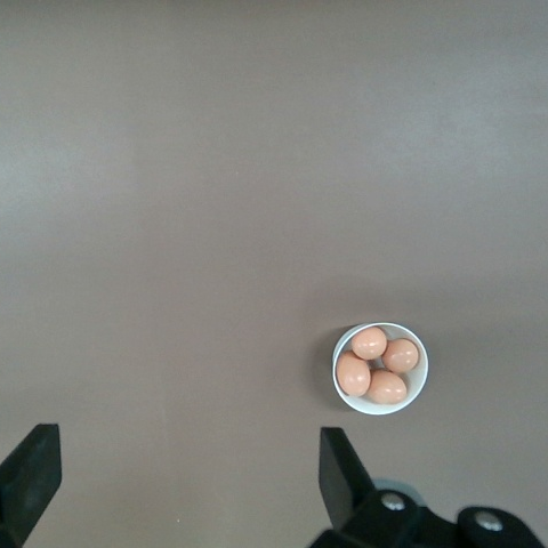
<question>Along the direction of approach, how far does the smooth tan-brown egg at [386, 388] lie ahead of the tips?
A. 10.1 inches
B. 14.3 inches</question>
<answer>B</answer>
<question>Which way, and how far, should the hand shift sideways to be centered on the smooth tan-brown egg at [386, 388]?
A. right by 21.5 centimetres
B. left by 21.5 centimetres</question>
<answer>A</answer>
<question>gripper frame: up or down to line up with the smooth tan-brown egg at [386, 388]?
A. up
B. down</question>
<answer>B</answer>
